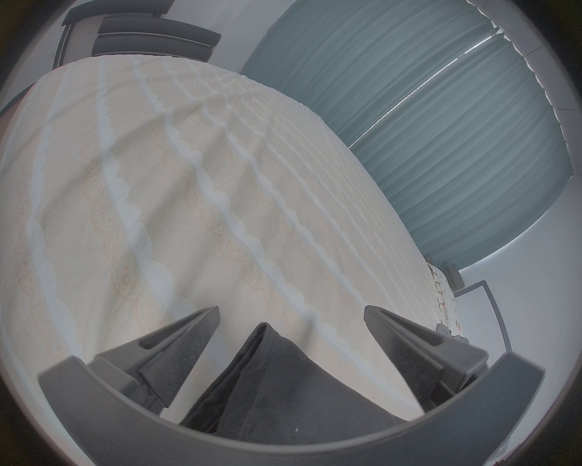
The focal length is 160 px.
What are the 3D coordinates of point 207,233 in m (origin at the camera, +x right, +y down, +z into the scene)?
(-0.064, 0.000, 0.115)

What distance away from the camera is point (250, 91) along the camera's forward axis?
36.2 centimetres

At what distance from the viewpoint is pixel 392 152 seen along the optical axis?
1114 millimetres

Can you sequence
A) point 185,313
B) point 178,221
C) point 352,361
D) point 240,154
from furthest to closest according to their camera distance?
point 240,154 > point 352,361 > point 178,221 > point 185,313

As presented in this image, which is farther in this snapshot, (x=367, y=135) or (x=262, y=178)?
(x=367, y=135)

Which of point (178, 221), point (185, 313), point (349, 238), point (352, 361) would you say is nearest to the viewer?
point (185, 313)

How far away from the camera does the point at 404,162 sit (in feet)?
3.601

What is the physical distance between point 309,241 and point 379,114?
4.918 feet

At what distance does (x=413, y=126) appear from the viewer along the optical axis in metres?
0.929

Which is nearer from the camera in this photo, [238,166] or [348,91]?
[238,166]

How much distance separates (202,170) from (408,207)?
1.618 m

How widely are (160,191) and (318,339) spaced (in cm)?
18.9

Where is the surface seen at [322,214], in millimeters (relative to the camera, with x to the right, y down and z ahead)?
(51, -29, 244)

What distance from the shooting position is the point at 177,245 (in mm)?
96

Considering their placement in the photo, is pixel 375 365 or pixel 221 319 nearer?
pixel 221 319

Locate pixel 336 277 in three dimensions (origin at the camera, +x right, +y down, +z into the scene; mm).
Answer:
(60, 56, 192)

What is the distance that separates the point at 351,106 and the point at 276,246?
156.7cm

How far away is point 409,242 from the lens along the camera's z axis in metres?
0.827

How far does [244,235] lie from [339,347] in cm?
15.1

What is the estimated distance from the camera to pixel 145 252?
8.0 cm

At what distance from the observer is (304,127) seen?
48.6 centimetres

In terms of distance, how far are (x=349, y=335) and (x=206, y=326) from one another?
0.156 m

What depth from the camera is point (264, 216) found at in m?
0.163
